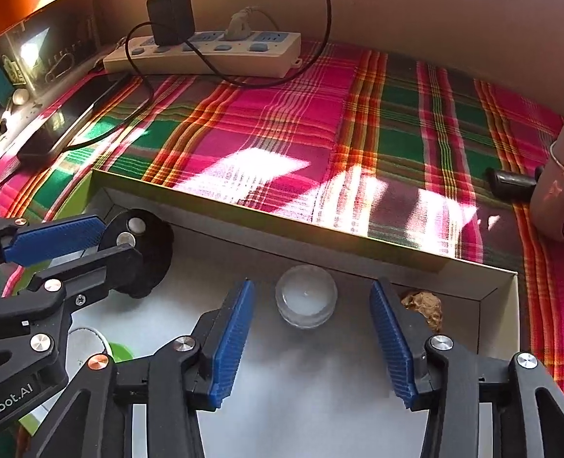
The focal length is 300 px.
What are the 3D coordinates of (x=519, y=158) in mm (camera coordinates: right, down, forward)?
(212, -61, 202)

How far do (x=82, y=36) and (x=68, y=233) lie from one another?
0.467 meters

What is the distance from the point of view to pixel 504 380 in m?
0.058

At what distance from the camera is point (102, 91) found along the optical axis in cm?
26.8

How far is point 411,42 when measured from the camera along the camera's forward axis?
0.956ft

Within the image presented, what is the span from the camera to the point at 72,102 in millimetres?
266

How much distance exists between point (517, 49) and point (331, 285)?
36.7 centimetres

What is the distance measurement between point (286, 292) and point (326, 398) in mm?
52

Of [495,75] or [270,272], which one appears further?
[495,75]

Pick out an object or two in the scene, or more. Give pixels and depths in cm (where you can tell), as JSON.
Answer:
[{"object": "box wall", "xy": [312, 231], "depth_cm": 13.1}, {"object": "walnut", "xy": [424, 307]}, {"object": "clear jar", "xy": [307, 295]}]

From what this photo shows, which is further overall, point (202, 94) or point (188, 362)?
point (202, 94)

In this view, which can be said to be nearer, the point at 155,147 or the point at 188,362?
the point at 188,362

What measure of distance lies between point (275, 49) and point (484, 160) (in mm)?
221

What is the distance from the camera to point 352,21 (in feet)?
0.975

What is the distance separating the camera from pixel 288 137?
21.7 cm

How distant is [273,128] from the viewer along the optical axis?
0.737 ft

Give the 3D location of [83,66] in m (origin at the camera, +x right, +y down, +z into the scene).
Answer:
(-0.342, -0.260, 0.366)

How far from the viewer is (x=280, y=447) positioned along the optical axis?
0.351ft
